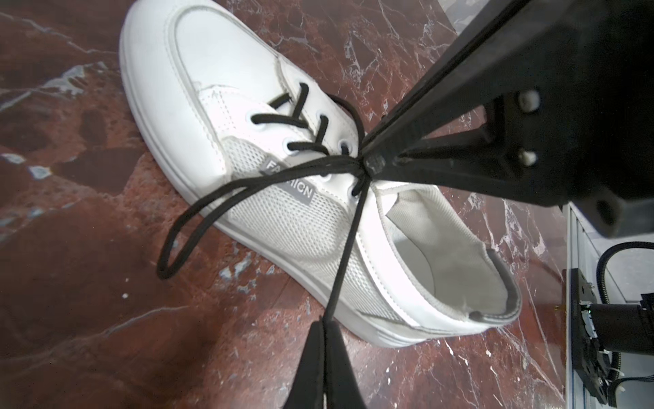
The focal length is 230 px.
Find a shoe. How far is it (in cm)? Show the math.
Location: (235, 115)
Endpoints: (125, 91), (446, 336)
Size in pixels = sqrt((446 - 125)^2 + (336 - 91)^2) = 404 px
True size: about 18.9 cm
Distance from the camera = focal length * true size / size in pixels = 230 * 18.9 / 404 = 10.8 cm
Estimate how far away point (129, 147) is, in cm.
12.0
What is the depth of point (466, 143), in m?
0.112
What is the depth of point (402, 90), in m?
0.295
